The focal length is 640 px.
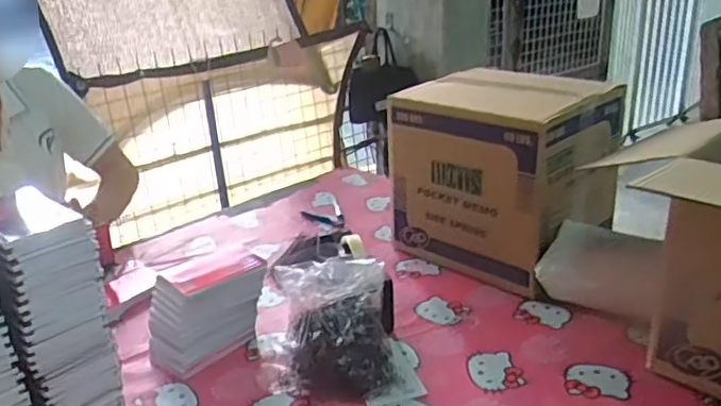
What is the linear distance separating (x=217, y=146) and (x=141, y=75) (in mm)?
337

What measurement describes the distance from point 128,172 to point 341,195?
1.562 feet

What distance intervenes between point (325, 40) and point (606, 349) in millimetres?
1647

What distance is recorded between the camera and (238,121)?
2.154m

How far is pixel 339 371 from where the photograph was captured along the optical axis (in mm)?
810

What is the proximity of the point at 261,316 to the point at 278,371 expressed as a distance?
0.583ft

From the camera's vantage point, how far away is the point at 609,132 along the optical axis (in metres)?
1.101

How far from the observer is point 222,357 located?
92.6cm

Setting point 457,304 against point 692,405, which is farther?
point 457,304

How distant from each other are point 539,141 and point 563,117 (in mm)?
82

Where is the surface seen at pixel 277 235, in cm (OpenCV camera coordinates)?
(-16.8, 6.5, 129.6)

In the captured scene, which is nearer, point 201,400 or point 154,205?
point 201,400

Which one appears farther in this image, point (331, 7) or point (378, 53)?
point (331, 7)

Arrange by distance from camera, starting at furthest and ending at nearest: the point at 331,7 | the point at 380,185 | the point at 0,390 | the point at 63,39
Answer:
the point at 331,7
the point at 63,39
the point at 380,185
the point at 0,390

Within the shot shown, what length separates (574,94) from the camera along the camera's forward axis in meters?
1.078

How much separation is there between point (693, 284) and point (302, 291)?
49.0 centimetres

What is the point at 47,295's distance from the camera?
2.184 feet

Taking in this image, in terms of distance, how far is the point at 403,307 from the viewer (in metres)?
1.039

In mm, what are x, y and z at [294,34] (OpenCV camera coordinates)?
(-231, -586, 2241)

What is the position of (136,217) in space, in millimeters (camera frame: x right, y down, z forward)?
(-680, 44, 1958)

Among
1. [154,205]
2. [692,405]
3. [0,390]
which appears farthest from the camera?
[154,205]

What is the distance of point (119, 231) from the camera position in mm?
1927

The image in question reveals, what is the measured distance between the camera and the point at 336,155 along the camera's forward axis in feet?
8.345
